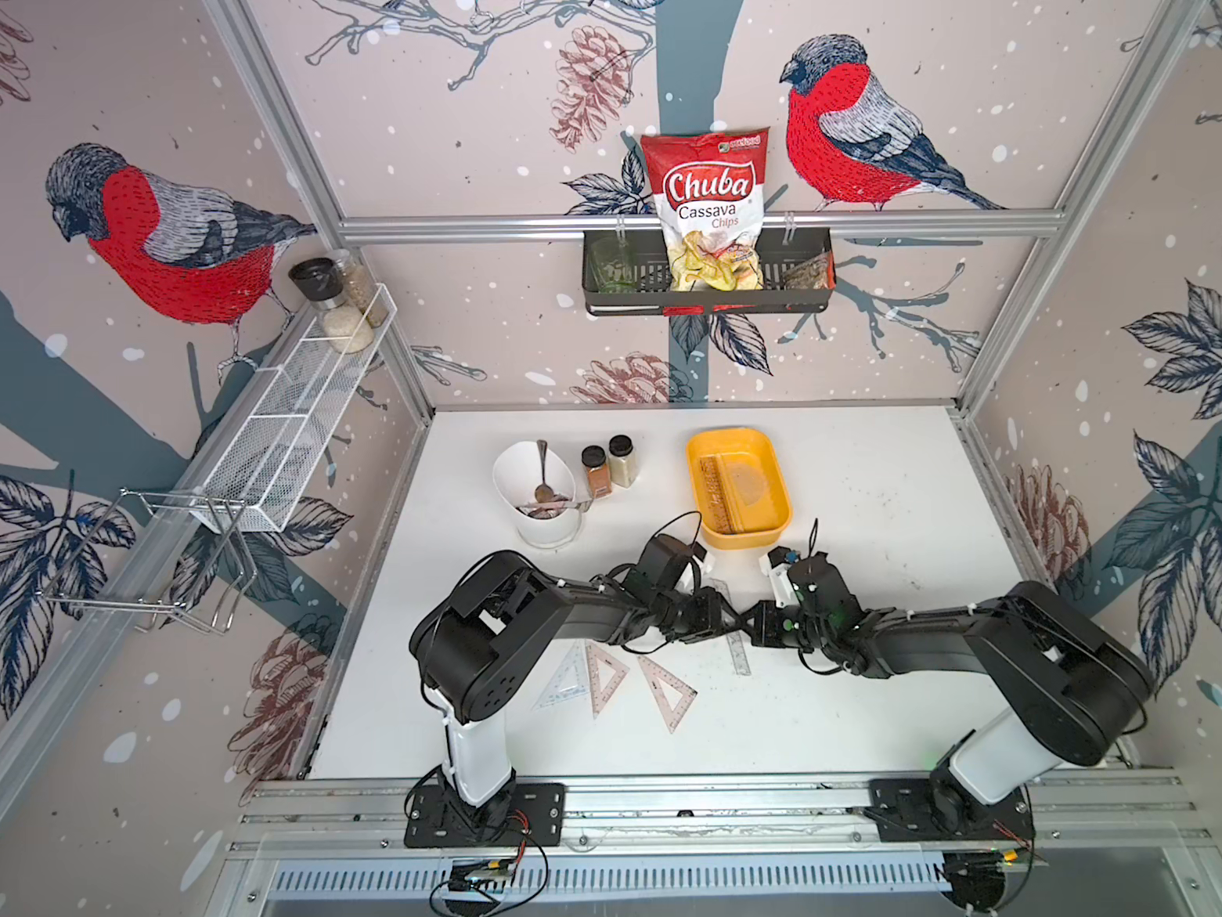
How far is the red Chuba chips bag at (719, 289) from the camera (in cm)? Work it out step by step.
True size: about 14.3 cm
Opposite edges: (674, 293), (764, 285)
Apparent size = sqrt((764 - 674)^2 + (293 - 285)^2) = 90 px
Focal length: about 570 px
Depth = focal length * true size / apparent size = 570 * 14.3 / 90 = 90.6 cm
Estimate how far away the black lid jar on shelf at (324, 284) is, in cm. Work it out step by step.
True size: about 8.4 cm
Opposite edges: (304, 260), (343, 308)
Apparent size = sqrt((343 - 304)^2 + (308 - 260)^2) = 62 px
Depth = focal length * true size / apparent size = 570 * 8.4 / 62 = 77.2 cm
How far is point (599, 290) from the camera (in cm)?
92.0
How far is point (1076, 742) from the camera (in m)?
0.45
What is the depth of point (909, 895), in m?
0.70
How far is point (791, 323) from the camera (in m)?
1.16
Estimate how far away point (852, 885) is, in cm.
69.9
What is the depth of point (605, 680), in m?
0.86
